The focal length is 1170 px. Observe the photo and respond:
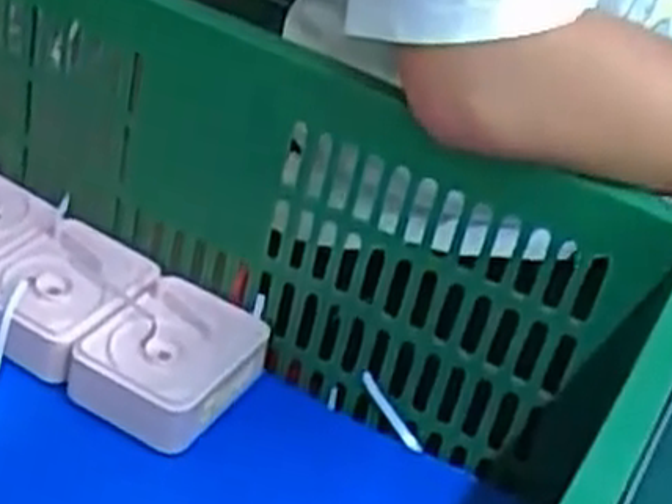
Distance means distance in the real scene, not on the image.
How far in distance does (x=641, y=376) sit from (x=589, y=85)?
0.582 feet

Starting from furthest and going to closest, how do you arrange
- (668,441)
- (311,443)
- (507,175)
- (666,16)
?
(666,16) > (311,443) > (507,175) > (668,441)

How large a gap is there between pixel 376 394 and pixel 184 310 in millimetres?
147

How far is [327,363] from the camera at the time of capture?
33.30 inches

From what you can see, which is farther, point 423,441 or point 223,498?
point 423,441

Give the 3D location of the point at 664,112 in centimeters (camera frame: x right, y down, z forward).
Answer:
(18.3, -7.9, 68.2)

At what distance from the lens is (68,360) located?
0.787 metres

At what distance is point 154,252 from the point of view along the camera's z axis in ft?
2.928

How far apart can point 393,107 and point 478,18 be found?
3.41 inches

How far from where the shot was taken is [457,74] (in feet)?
2.270

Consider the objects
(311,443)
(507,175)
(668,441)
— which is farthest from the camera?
(311,443)

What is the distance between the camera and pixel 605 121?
694mm

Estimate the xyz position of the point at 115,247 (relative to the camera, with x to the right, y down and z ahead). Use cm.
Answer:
(-16.9, -0.3, 88.8)

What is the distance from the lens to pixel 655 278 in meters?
0.702

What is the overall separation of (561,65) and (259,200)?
24.7cm

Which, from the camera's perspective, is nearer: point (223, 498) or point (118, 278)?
point (223, 498)

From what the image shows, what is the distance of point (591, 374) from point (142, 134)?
35.1 centimetres

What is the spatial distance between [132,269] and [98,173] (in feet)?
0.257

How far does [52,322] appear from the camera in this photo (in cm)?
80.4

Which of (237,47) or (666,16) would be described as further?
(666,16)

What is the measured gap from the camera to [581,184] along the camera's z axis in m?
0.687

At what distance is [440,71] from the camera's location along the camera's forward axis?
0.699 meters

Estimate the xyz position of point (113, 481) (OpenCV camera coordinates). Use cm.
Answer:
(-14.6, 15.1, 76.2)
